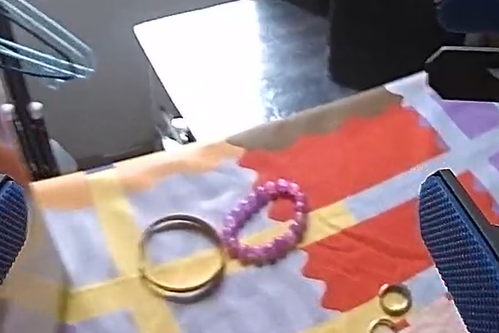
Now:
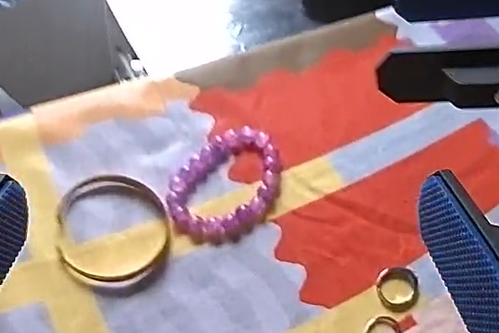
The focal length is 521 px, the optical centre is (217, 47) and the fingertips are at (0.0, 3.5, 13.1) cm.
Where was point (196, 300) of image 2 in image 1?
[244, 305]
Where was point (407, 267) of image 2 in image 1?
[402, 283]
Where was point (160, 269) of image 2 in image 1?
[217, 283]
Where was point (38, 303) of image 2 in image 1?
[124, 309]
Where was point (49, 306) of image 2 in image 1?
[133, 311]
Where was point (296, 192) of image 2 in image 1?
[319, 228]
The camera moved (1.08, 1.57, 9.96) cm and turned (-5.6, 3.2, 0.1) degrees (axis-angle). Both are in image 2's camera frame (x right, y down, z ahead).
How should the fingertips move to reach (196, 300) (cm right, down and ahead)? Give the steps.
Same point in image 1: (244, 305)
Lens distortion: too large to triangulate
Depth by eye ≈ 24.3 cm
Right of the camera ≈ -1.0 cm
Down from the camera ≈ 12.9 cm
Offset = (right, down, depth) - fingertips = (-1.0, 12.9, 24.3) - (0.0, 3.5, 13.1) = (-1.0, 9.4, 11.2) cm
If I closed now, would that point be between the fingertips? no
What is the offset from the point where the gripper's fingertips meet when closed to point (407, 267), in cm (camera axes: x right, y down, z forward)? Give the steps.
Same point in image 1: (402, 283)
Lens distortion: too large to triangulate
Depth by eye ≈ 25.9 cm
Right of the camera ≈ 10.6 cm
Down from the camera ≈ 12.3 cm
Offset = (right, down, depth) - fingertips = (10.6, 12.3, 25.9) - (0.0, 3.5, 13.1) = (10.6, 8.8, 12.8) cm
If I closed now, would that point be between the fingertips? no
